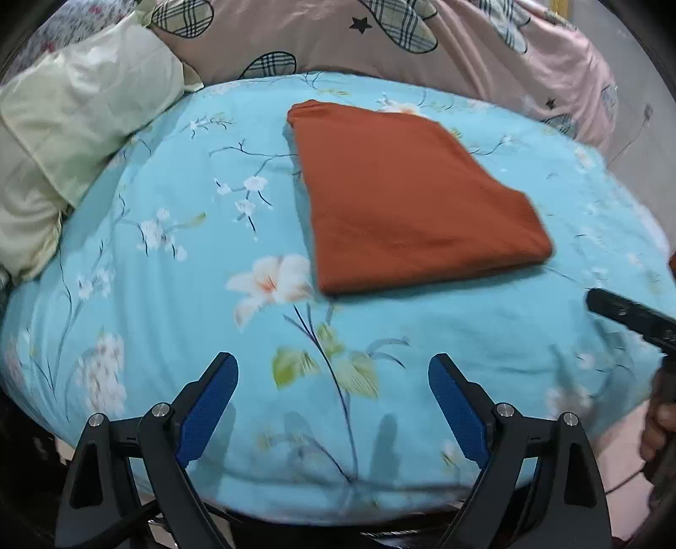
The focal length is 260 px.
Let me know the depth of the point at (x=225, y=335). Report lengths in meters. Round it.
About 0.16 m
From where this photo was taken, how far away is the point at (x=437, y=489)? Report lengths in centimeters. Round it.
About 11 cm
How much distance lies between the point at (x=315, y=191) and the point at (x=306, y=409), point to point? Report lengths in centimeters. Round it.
About 17 cm
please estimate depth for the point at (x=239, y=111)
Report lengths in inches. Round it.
About 14 in
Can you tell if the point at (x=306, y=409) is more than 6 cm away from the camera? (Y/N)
Y
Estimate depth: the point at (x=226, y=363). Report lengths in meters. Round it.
About 0.10 m
